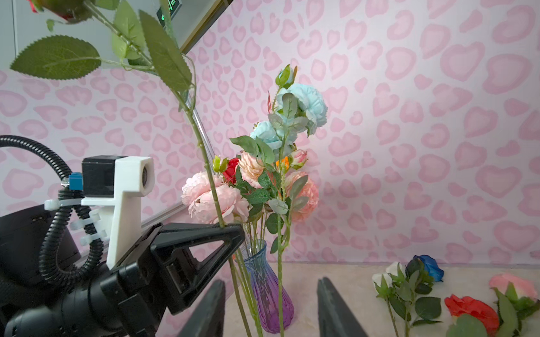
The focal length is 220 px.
Give the 3D distance separating pixel (426, 47) and pixel (462, 282). In centimetres, please.
52
For this image, determine the depth of pixel (184, 163). In centimetres, please.
94
Which lies at the greater depth: pixel (13, 284) or pixel (473, 214)?
pixel (473, 214)
What's the distance to pixel (426, 47) from the camera position in centimetres?
50
In the actual world, pixel (473, 214) is how far from pixel (13, 284) in centimetres?
79
hey which is further back, pixel (351, 257) or pixel (288, 306)
pixel (351, 257)
Guess how far pixel (462, 282) is from the lens. In centimetres, please.
51
